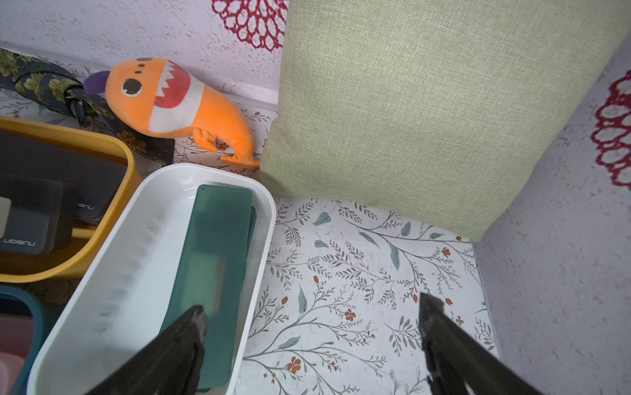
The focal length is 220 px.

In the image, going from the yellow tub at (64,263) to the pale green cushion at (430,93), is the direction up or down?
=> up
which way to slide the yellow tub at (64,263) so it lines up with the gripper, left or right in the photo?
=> right
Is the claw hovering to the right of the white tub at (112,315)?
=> yes
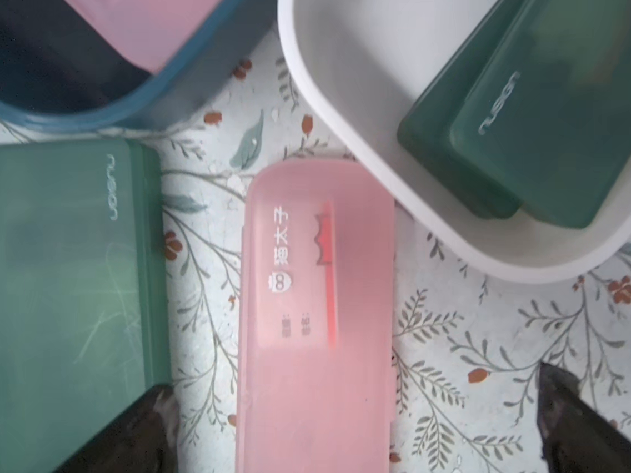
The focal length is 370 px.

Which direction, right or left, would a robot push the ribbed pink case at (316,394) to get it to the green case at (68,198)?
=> left
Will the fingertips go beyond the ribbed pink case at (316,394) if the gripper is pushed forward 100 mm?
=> yes
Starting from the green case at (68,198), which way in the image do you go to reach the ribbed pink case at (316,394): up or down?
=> down
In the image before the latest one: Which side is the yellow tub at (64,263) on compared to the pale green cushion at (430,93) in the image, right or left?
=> left
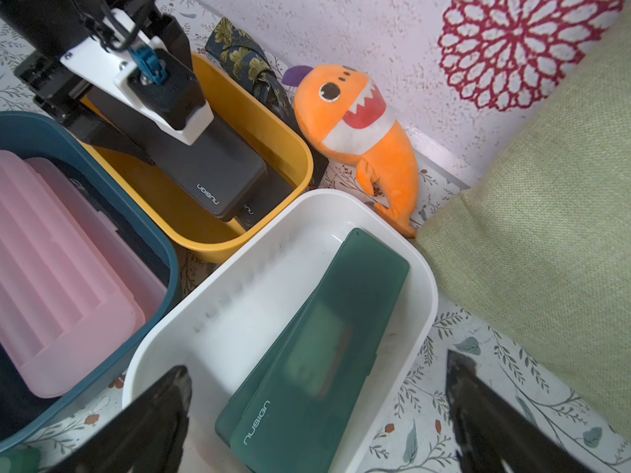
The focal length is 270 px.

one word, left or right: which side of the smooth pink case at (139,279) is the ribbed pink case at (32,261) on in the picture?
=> left
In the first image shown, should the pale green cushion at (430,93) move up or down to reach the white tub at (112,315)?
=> down
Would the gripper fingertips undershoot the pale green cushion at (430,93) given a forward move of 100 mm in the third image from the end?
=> yes
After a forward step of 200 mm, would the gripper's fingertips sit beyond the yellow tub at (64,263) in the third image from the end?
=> yes
